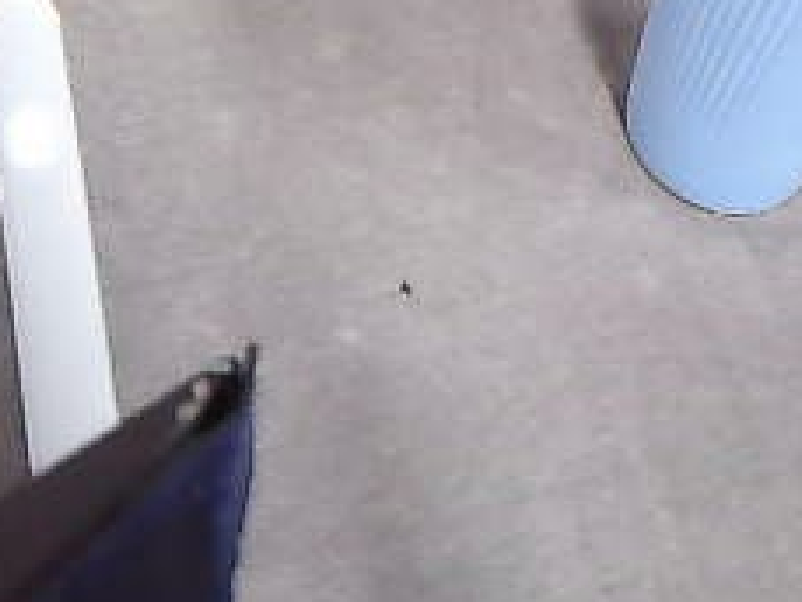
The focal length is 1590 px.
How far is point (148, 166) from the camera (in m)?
0.396
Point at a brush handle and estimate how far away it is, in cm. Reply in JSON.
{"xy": [19, 29], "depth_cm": 38.1}
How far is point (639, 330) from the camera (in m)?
0.407
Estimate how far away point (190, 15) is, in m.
0.430
